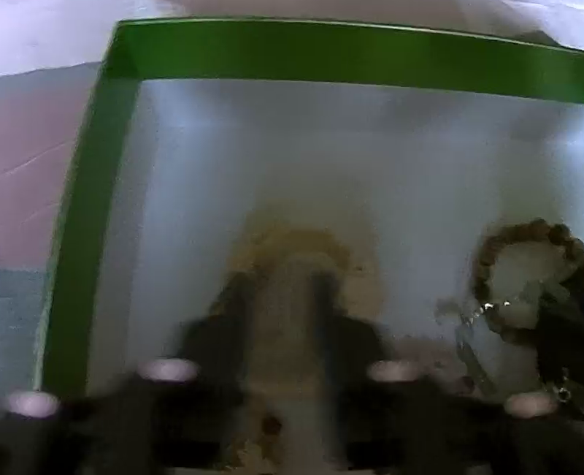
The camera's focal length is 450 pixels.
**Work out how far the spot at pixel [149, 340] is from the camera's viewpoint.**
17.7 cm

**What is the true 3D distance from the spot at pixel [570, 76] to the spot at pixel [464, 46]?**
5.9 cm

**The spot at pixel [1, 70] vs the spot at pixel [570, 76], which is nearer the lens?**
The spot at pixel [570, 76]

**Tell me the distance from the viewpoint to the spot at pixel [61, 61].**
22.7 cm

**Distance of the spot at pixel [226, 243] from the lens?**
19.3 cm

